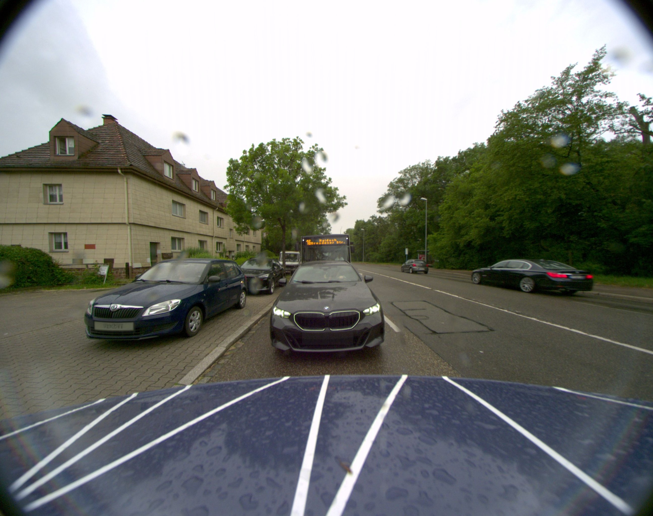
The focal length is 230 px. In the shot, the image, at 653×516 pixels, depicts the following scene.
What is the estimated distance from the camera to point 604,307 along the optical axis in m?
7.50

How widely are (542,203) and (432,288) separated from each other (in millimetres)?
10305

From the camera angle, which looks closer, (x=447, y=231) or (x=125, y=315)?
(x=125, y=315)

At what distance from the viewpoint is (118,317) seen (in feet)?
11.5

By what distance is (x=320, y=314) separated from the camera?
3.44 metres

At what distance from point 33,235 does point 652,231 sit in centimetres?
3218

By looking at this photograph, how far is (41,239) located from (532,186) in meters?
28.8

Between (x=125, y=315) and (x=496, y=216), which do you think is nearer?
(x=125, y=315)

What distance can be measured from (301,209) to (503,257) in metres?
21.7

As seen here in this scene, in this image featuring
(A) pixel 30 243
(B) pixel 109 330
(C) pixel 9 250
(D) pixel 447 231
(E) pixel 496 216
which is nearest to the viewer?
(B) pixel 109 330

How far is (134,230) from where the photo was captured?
13.1 m

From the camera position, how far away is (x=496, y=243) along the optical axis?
23.4m

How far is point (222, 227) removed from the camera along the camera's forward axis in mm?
25126

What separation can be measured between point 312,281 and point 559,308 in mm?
7719

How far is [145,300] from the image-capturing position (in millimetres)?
3959

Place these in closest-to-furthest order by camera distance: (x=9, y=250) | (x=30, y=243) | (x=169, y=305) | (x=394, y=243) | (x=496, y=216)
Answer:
(x=169, y=305)
(x=9, y=250)
(x=30, y=243)
(x=496, y=216)
(x=394, y=243)

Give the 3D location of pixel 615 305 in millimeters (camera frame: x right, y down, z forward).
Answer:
(10088, 1559, 8032)

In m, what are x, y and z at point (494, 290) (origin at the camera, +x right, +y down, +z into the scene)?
(8.04, 1.44, 11.02)

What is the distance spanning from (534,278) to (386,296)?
610 cm

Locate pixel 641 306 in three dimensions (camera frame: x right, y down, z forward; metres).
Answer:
(10.81, 1.57, 7.91)

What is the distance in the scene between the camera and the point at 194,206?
19.2 meters

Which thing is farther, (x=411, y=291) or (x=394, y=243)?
(x=394, y=243)

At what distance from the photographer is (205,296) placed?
473 centimetres
